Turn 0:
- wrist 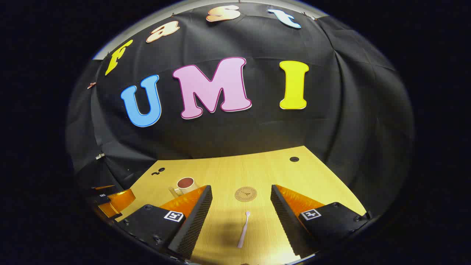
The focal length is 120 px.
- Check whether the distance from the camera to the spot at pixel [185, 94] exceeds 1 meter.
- No
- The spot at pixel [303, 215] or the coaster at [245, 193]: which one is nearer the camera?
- The spot at pixel [303, 215]
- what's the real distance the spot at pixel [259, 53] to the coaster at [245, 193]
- 0.710 meters
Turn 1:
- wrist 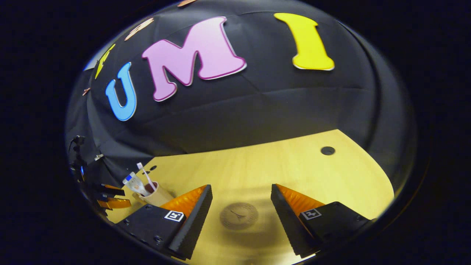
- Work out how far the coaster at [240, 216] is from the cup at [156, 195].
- 0.208 meters
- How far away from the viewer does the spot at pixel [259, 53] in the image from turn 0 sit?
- 0.422 meters
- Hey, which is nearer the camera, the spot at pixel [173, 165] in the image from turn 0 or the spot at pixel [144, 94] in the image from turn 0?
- The spot at pixel [144, 94] in the image from turn 0
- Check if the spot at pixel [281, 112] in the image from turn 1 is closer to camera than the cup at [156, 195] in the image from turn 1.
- No
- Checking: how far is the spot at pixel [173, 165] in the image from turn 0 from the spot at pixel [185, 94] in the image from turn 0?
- 0.496 meters
